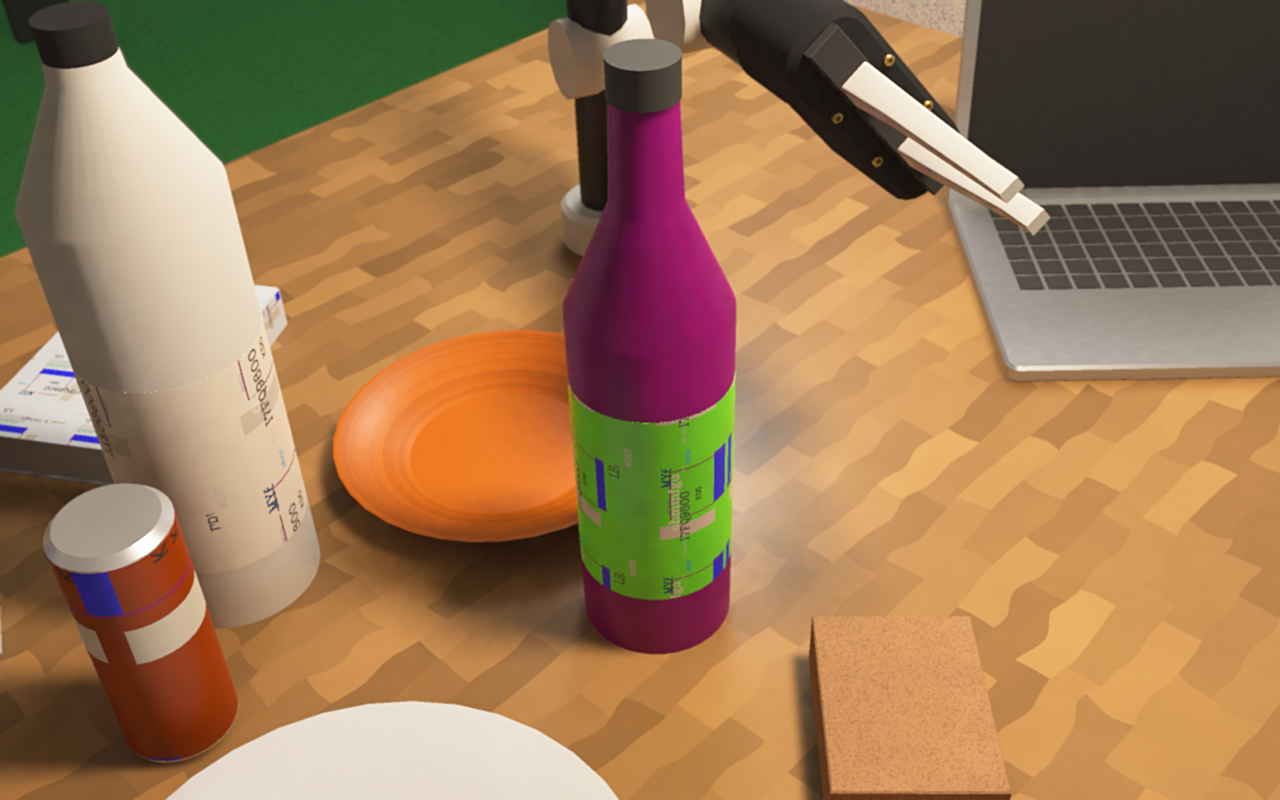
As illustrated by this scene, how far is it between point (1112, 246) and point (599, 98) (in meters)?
0.375

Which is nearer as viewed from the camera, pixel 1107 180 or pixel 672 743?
pixel 672 743

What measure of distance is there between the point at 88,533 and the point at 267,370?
0.395ft

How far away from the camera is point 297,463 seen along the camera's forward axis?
67.7 centimetres

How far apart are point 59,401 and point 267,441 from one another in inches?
8.89

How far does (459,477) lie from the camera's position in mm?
759

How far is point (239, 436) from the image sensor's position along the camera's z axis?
617mm

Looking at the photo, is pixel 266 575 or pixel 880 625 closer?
pixel 880 625

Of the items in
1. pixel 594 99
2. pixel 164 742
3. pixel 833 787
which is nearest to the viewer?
pixel 833 787

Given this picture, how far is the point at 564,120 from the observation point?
112.6 cm

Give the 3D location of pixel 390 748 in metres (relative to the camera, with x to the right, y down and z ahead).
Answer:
(-0.115, 0.160, 0.602)

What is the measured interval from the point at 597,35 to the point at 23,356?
0.437m

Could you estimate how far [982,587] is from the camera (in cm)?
68.6

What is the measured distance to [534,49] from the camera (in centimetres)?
124.5

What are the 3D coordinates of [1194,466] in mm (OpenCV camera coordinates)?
(320, 38, 756)

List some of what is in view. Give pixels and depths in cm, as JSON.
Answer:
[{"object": "bottle", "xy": [651, 379], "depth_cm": 54.9}]

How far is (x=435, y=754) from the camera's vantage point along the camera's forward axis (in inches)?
23.58

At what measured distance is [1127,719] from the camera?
617mm
